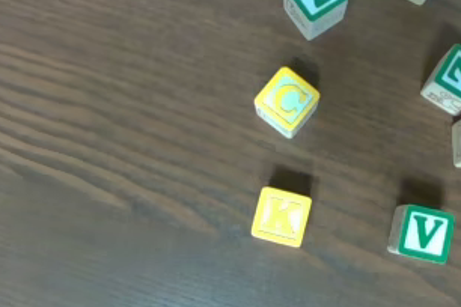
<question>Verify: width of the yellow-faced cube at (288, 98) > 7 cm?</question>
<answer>nope</answer>
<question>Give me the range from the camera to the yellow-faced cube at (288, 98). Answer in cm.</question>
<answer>It's roughly 29.5 cm from the lens.</answer>
